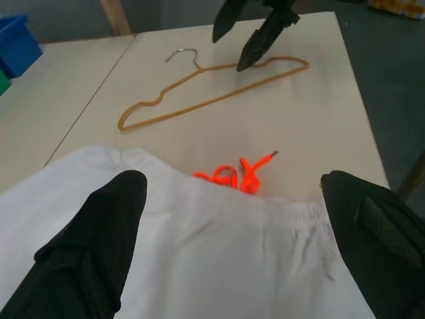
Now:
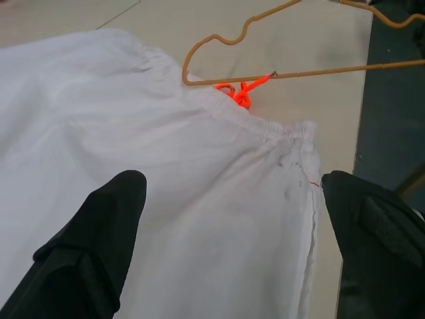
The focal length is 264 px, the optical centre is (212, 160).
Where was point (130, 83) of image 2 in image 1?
hidden
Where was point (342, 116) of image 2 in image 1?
[349, 163]
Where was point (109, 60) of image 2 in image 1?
[91, 183]
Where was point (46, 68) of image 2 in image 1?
[29, 217]
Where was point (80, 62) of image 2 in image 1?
[61, 196]
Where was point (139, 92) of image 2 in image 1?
hidden
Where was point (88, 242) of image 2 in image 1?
on the gripper
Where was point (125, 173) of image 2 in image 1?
on the gripper
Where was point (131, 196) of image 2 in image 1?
on the gripper
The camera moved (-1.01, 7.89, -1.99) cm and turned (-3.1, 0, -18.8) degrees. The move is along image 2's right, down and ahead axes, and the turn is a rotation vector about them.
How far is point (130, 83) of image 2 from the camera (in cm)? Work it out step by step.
Match in image 1: hidden, so can't triangulate
Estimated depth ≈ 27.0 cm
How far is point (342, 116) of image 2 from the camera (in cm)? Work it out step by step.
Match in image 1: (349, 163)
Lens distortion: small
Without the rotation = (349, 163) rotated by (3.1, 0, 18.8) degrees = (343, 193)
Disparity in y = 193 - 116 = 77 px
Pixels from centre = 193 - 160 = 33 px
Depth = (focal length * move down - pixels from centre * move ahead) / disparity = (264 * 7.89 - 33 * (-1.99)) / 77 = (2082.96 - (-65.67)) / 77 = 2148.63 / 77 = 27.9 cm
